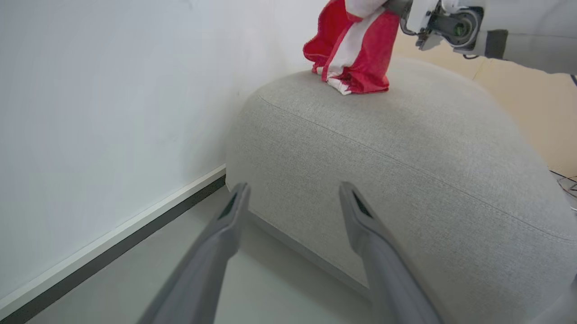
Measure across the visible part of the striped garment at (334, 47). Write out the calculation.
True size ≈ 15.3 cm
Endpoints: (303, 47), (392, 47)
Size in the image = 392 - 303 = 89 px
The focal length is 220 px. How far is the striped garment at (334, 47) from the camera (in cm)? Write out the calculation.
Distance from the camera = focal length × true size / size in the image = 220 × 15.3 / 89 = 37.8 cm
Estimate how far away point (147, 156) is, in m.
0.392
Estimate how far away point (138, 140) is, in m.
0.363
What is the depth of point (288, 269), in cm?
48.1
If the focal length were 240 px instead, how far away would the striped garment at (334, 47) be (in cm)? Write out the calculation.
Distance from the camera = focal length × true size / size in the image = 240 × 15.3 / 89 = 41.3 cm
